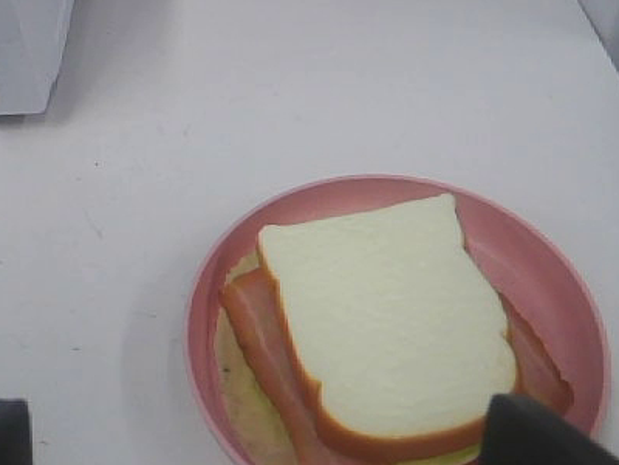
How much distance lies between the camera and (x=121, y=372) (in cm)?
40.2

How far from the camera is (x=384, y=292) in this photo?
0.38 metres

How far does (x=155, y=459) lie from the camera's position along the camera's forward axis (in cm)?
37.0

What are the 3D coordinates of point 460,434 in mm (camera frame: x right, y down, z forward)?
(64, 87, 336)

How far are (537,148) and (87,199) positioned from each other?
29.5 centimetres

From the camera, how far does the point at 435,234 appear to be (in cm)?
39.9

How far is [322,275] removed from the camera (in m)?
0.38

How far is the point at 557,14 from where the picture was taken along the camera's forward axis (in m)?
0.63

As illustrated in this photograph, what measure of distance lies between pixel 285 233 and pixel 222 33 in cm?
26.2

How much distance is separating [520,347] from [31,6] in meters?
0.35

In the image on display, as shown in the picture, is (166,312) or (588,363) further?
(166,312)

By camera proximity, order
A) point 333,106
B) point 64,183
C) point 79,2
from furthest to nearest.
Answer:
point 79,2 → point 333,106 → point 64,183

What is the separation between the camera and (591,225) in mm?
479

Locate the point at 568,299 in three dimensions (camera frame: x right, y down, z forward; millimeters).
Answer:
(132, 35, 408)

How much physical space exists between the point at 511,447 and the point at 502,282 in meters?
0.33

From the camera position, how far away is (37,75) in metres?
0.49

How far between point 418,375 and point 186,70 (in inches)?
12.77

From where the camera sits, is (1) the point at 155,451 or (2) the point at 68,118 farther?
(2) the point at 68,118

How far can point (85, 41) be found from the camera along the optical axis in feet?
1.96

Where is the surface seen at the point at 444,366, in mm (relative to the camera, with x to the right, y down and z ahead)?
(60, 60, 350)

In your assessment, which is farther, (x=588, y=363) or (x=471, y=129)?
(x=471, y=129)

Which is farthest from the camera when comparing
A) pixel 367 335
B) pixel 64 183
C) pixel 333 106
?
pixel 333 106

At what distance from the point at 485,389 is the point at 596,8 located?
0.40 meters
